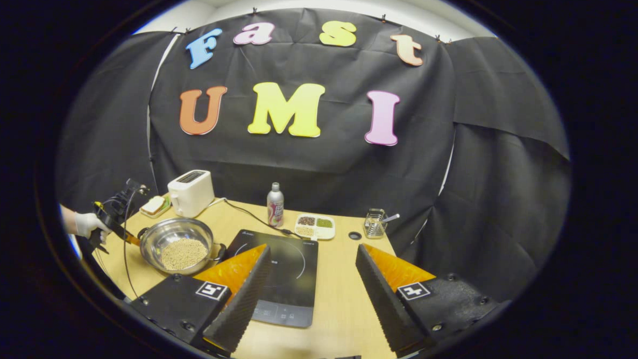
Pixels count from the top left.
pixel [303, 206] observed depth: 88.4 cm
range pixel [312, 51] to pixel [303, 206]: 92.4 cm
pixel [227, 196] camera depth: 87.1 cm
closest between pixel [403, 183] and pixel [250, 88]: pixel [250, 88]
pixel [455, 203]–pixel [403, 183] distance: 33.3 cm
depth reading for pixel [410, 91]: 67.1 cm
